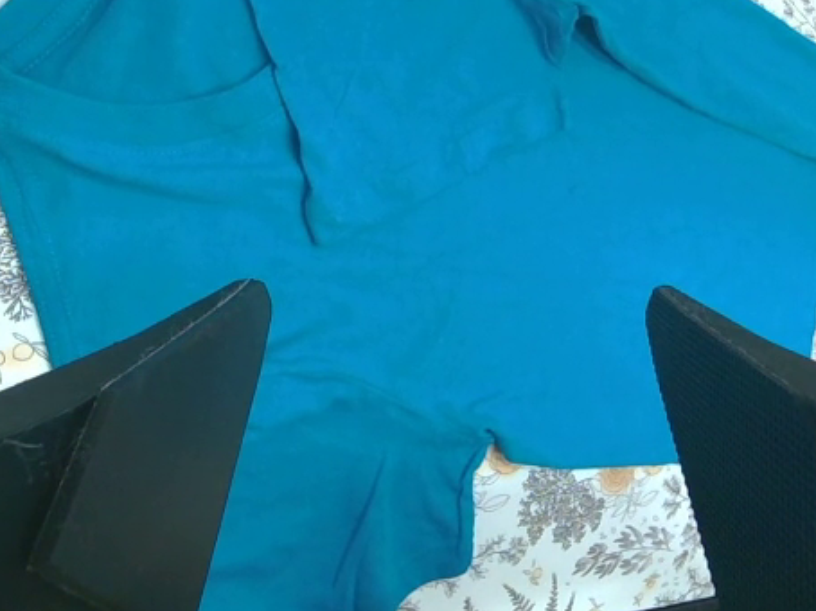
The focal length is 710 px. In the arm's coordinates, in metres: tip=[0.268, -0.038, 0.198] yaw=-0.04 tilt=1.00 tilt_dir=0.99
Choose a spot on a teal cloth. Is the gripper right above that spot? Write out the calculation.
Teal cloth: at (390, 79)
Where the gripper would land: (182, 232)
Offset right in the image ≈ 0.098 m
Offset up in the image ≈ 0.069 m
Image right, in the arm's axes = (cos(yaw), sin(yaw)) = (cos(-0.04), sin(-0.04)) = (0.999, -0.040)
Image up, in the arm's axes = (-sin(yaw), cos(yaw)) = (0.040, 0.999)
Move = offset right × image right + offset up × image up = 0.098 × (0.999, -0.040) + 0.069 × (0.040, 0.999) = (0.101, 0.065) m
Goal = tip + move = (0.268, -0.038) + (0.101, 0.065) = (0.369, 0.027) m
Distance to move = √(0.101² + 0.065²) = 0.120 m
Lined up (within 0.02 m)? 0.120 ≥ 0.02, so no
